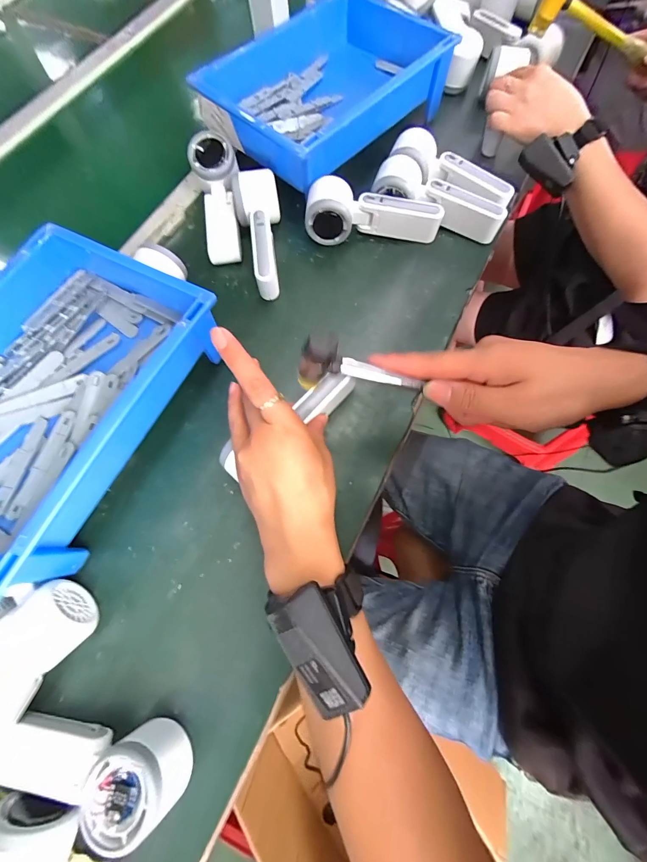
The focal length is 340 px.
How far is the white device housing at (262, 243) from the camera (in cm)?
42.1
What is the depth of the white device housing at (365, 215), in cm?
42.6
